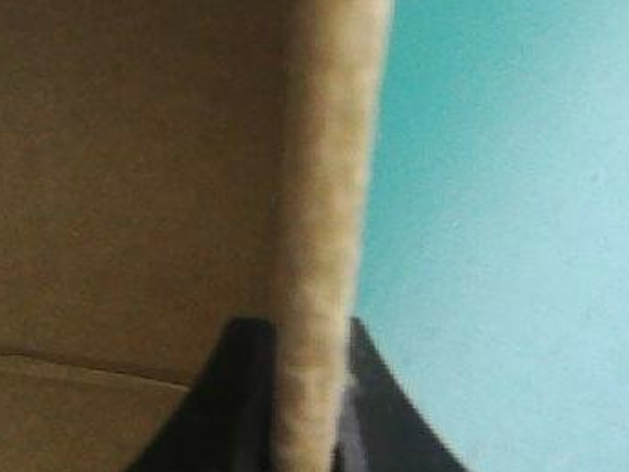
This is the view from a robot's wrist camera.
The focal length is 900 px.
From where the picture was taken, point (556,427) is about 23 centimetres away.
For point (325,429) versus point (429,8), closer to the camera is point (325,429).
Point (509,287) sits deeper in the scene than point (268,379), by 15 centimetres.
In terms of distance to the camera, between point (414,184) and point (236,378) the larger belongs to point (414,184).
